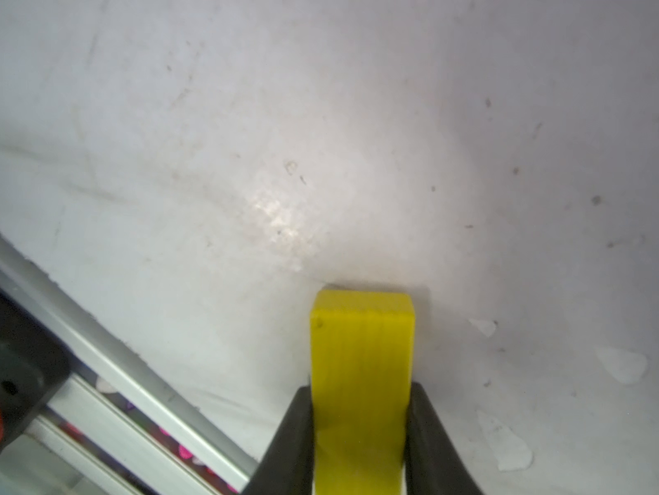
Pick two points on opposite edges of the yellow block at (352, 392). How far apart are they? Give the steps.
Physical size ~ 2.8 cm
Edge pixels: (312, 392), (409, 392)
Size in pixels = 409 - 312 = 97 px
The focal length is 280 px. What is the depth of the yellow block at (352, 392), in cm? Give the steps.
Distance from the camera = focal length * physical size / size in pixels = 280 * 2.8 / 97 = 8.1 cm
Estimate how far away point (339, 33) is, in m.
0.070
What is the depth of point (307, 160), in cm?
7.9
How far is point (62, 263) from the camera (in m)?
0.093
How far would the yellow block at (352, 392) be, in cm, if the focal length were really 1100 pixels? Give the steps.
Distance from the camera = focal length * physical size / size in pixels = 1100 * 2.8 / 97 = 31.8 cm
